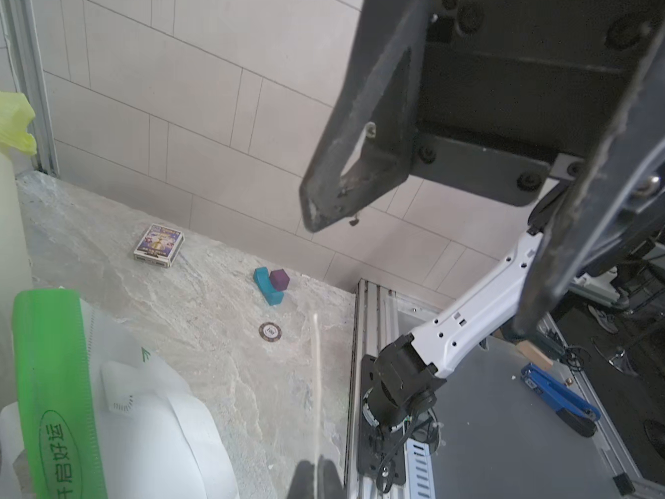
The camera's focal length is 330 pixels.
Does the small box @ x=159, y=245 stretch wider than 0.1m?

No

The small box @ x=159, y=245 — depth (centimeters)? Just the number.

61.3

